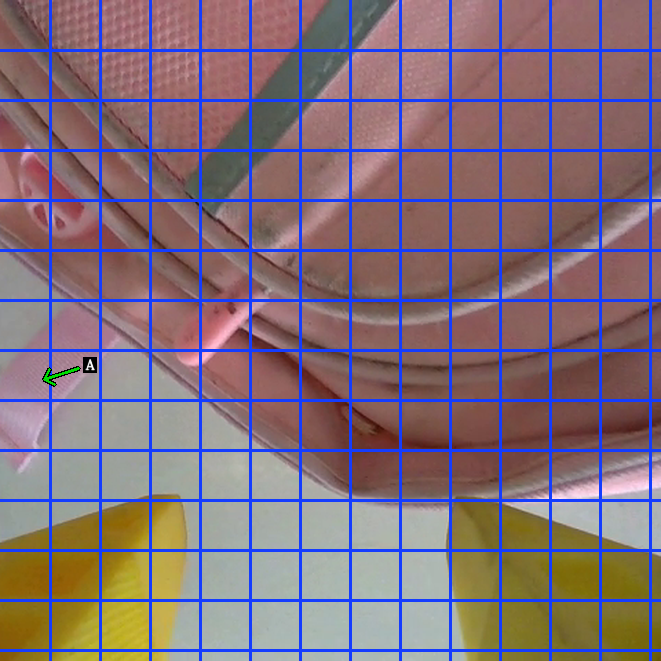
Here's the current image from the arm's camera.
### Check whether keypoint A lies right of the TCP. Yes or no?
No.

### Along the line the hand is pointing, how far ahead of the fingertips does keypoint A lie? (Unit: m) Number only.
0.119

